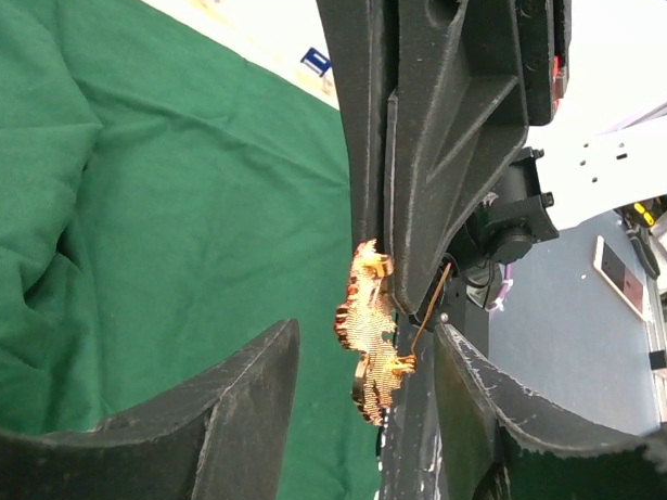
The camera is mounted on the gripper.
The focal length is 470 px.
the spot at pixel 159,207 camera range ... 36.4 centimetres
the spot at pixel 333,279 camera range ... 42.8 centimetres
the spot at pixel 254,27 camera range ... 46.4 centimetres
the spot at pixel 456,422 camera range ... 9.5 centimetres
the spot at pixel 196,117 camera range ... 39.9 centimetres
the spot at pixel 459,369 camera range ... 9.9 centimetres
